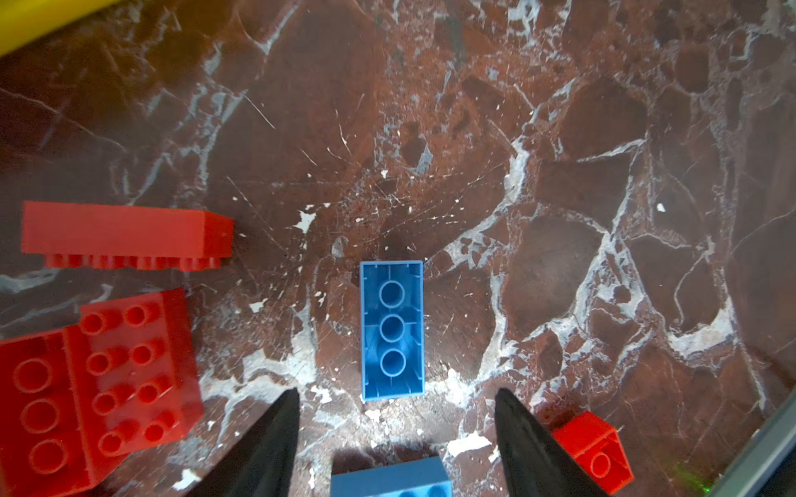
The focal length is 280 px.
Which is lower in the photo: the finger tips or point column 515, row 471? Point column 515, row 471.
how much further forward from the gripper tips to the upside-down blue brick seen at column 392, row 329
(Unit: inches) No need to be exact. Approx. 2 inches.
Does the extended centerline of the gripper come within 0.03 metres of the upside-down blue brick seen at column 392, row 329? yes
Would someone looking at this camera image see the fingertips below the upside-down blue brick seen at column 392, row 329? Yes.
